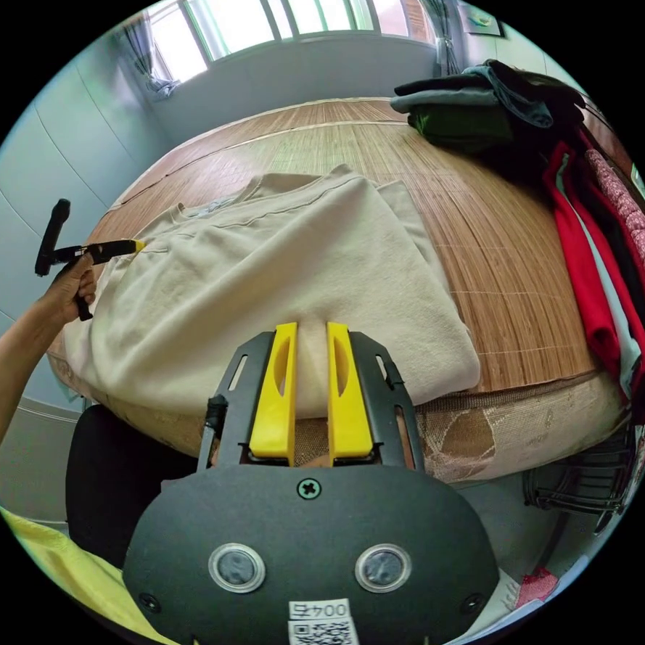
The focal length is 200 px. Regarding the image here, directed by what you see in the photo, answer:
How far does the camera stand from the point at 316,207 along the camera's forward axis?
0.223m

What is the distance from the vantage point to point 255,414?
6.8 cm

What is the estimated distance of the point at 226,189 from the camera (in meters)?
0.381

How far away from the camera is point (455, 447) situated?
138mm

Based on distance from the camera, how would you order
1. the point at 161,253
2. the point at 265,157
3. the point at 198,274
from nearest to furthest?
1. the point at 198,274
2. the point at 161,253
3. the point at 265,157

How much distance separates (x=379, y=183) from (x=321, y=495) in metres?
0.418

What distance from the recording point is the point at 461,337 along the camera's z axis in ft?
0.443

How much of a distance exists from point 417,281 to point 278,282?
13.4 centimetres

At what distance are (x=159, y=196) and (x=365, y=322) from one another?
83.4 cm

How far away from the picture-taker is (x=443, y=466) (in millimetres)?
137

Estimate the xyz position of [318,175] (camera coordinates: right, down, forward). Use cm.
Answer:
(-0.5, -26.5, 30.9)

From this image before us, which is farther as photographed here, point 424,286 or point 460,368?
point 424,286

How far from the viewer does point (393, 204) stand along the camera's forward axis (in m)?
0.253

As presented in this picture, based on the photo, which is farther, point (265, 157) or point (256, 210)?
point (265, 157)

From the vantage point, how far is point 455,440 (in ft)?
0.458

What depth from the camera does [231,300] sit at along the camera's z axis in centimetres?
18.5

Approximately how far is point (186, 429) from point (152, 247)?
13.30 inches

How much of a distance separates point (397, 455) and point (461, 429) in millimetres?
144

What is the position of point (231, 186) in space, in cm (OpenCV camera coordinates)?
(-20.9, -32.1, 38.3)

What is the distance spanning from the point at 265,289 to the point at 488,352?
0.238 metres

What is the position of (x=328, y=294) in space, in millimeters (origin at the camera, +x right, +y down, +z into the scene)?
(6, -27, 189)

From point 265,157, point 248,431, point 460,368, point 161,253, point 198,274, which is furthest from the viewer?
point 265,157

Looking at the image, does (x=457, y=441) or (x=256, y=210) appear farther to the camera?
(x=256, y=210)
